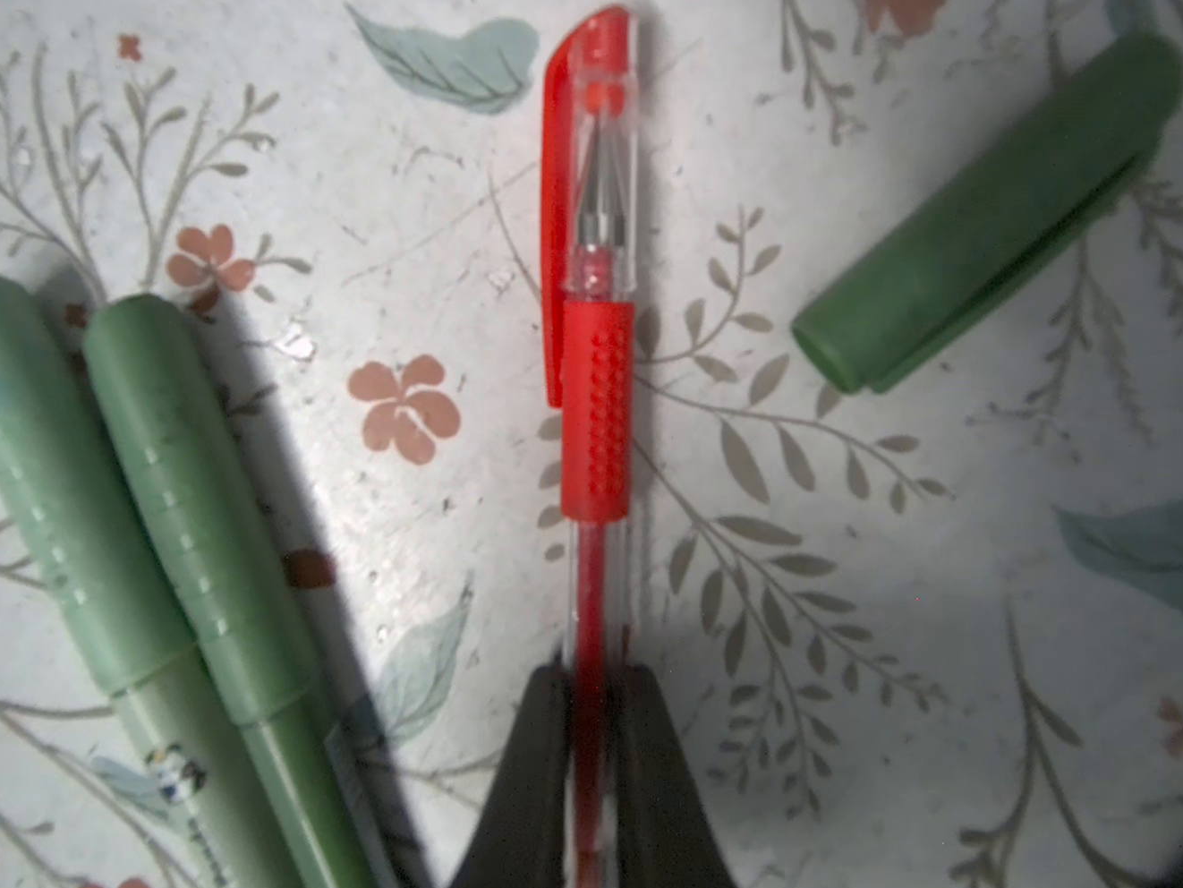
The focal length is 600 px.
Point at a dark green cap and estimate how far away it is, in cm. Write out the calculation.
Pixel: (1017, 205)
Edges: (963, 169), (1044, 264)
Size in the image = √((1044 - 963)² + (264 - 169)²) = 125 px
True size ≈ 1.7 cm
Depth = focal length × true size / size in the image = 600 × 1.7 / 125 = 8.2 cm
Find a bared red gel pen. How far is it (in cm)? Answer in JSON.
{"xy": [588, 78], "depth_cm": 8.4}
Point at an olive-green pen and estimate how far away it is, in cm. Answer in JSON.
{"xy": [176, 451], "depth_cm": 8.2}
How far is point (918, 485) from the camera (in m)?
0.093
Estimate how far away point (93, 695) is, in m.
0.098
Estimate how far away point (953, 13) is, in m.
0.087
